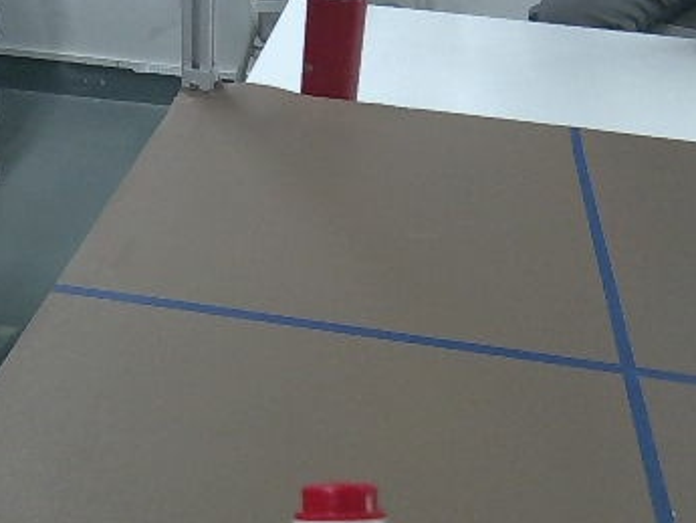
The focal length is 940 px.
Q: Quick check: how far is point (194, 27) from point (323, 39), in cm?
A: Approximately 14.2 cm.
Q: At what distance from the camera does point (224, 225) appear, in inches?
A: Approximately 29.2 in.
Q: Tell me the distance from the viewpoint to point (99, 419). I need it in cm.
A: Approximately 54.5 cm.
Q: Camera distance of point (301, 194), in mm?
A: Approximately 793 mm.
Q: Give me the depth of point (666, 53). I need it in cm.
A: Approximately 148.8 cm.
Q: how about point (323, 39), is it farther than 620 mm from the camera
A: Yep.
